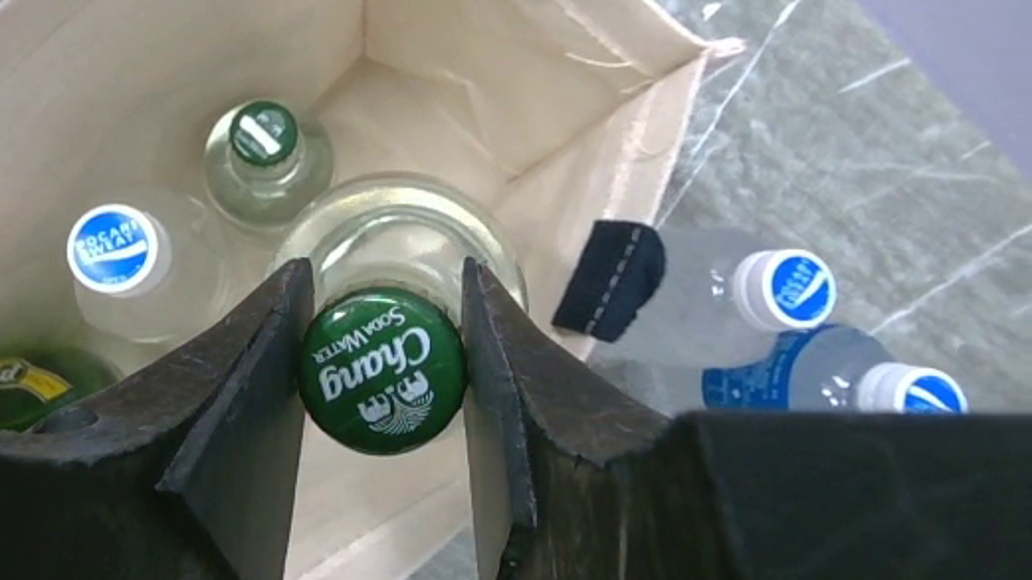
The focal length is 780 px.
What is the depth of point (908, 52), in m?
0.56
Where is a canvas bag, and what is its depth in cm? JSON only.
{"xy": [462, 46], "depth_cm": 38.3}
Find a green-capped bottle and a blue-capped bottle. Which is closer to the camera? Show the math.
Green-capped bottle: pixel (387, 244), depth: about 15.1 cm
Blue-capped bottle: pixel (149, 260), depth: about 25.8 cm
Comparison: 15.1 < 25.8
Answer: green-capped bottle
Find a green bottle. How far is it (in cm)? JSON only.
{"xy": [16, 388], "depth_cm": 32.2}
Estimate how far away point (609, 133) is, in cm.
27.8
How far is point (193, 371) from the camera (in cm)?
8.9
